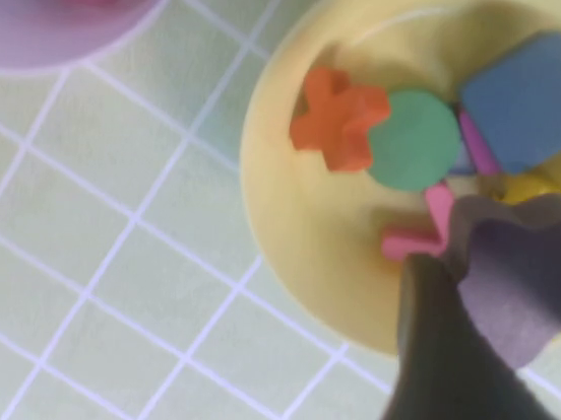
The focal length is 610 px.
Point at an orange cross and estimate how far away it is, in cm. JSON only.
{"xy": [336, 121], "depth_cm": 20.4}
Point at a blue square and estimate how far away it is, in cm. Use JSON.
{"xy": [531, 102], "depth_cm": 19.3}
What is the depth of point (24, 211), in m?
0.251
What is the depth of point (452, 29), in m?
0.211
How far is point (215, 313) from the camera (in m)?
0.256
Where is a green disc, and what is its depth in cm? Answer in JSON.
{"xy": [415, 138], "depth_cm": 21.0}
